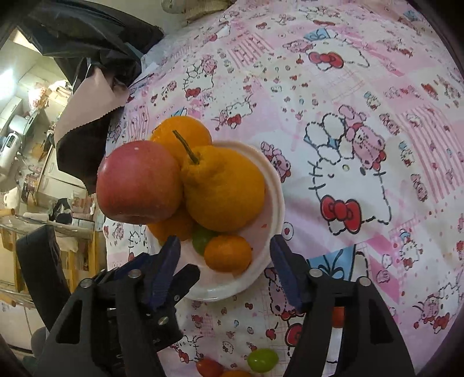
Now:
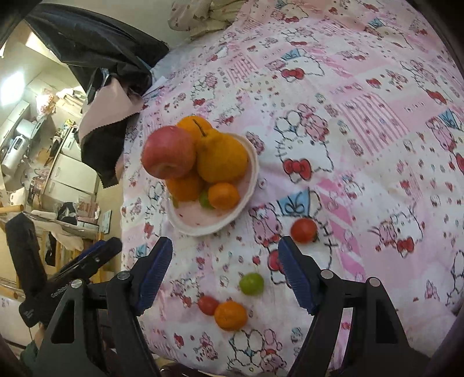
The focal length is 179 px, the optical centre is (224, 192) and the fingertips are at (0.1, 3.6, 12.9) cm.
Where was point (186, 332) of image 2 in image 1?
out of view
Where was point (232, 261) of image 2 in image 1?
[239, 331]
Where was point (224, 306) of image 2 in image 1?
[229, 372]
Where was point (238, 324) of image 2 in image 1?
out of view
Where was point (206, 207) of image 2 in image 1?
[202, 255]
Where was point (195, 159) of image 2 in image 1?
[181, 195]
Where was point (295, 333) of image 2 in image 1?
out of view
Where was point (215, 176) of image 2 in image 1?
[212, 225]
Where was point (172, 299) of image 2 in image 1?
[166, 350]
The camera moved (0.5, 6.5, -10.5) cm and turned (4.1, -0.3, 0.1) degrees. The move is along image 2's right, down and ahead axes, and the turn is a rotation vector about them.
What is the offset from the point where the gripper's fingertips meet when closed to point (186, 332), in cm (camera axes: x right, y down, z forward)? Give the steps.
Match in image 1: out of view, so can't triangulate
Depth by eye: about 23.4 cm
Right of the camera: about -6.7 cm
Down from the camera: about 24.1 cm
Offset = (right, down, depth) - fingertips = (-6.7, 24.1, 23.4) - (0.1, 3.6, 12.9) = (-6.8, 20.5, 10.5) cm
Would the fingertips close on that exact spot? no
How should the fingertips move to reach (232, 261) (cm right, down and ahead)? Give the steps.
Match in image 1: (239, 331)
Lens distortion: too large to triangulate
Depth by eye: about 25.2 cm
Right of the camera: about 1.2 cm
Down from the camera: about 10.2 cm
Offset = (right, down, depth) - fingertips = (1.2, 10.2, 25.2) - (0.1, 3.6, 12.9) = (1.1, 6.6, 12.3) cm
Would the fingertips close on that exact spot? no
